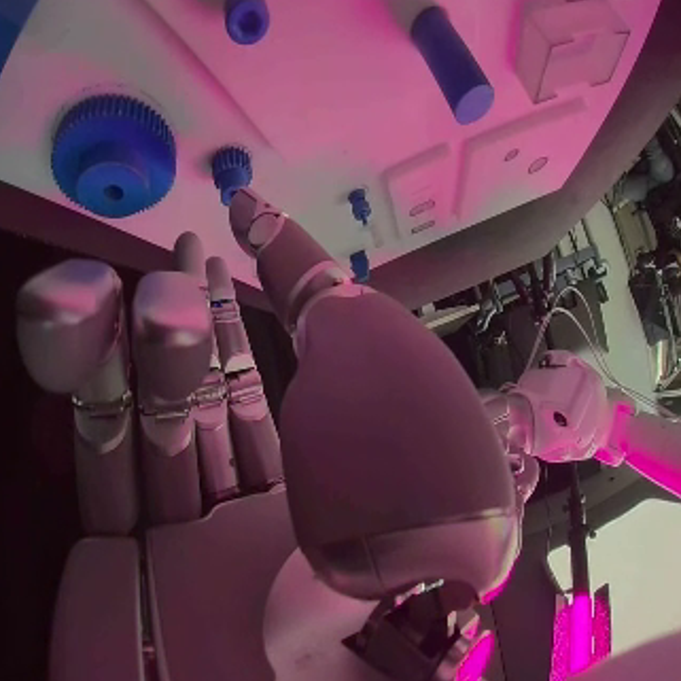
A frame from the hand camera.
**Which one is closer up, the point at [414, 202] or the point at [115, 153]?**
point at [115, 153]

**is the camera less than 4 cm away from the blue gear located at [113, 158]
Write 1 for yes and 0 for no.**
0

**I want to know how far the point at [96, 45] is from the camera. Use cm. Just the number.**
5.3

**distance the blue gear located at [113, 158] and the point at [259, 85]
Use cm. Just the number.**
6.5

